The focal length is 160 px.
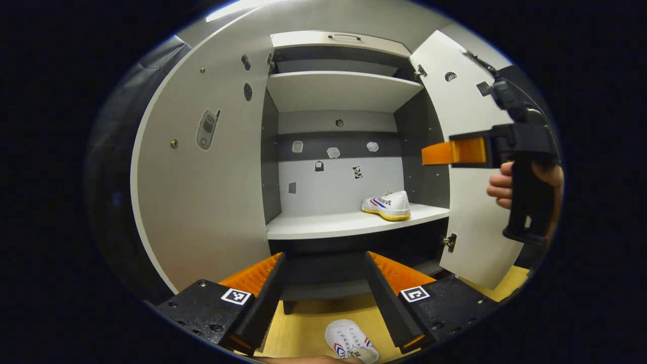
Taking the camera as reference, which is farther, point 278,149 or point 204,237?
point 278,149

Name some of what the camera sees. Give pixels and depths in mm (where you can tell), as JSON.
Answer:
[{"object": "wooden floor", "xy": [298, 333]}, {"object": "back wall", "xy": [333, 182], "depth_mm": 586}]

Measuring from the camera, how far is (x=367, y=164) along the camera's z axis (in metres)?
0.597

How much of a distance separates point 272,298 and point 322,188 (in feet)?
1.664

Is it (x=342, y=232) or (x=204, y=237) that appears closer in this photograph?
(x=204, y=237)

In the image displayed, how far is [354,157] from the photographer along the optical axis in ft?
1.943

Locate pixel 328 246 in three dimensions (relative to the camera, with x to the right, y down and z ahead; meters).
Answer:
(0.018, 0.255, 0.549)

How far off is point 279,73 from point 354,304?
947mm

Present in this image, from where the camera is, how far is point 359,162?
59.4 centimetres

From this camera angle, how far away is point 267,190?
0.402 metres

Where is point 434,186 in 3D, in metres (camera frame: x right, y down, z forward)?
(0.338, 0.005, 0.408)

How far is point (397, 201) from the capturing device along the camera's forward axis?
324 mm

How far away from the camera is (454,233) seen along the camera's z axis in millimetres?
300

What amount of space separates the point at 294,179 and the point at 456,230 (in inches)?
21.51

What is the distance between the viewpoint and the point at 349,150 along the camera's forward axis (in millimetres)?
590

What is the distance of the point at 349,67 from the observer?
18.53 inches

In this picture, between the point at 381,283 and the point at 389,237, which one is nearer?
the point at 381,283

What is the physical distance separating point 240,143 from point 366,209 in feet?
1.257
